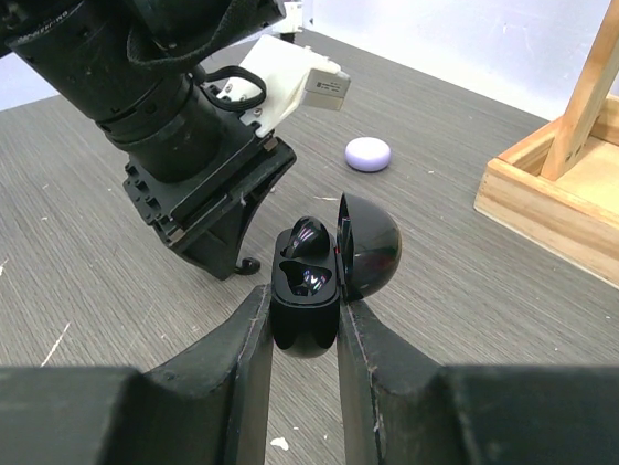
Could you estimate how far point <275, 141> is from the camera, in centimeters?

Around 26.4 cm

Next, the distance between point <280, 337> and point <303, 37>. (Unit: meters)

Around 0.773 m

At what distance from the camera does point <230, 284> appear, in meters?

Around 0.346 m

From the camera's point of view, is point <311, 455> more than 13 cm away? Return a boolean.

True

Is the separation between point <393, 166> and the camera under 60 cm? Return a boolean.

True

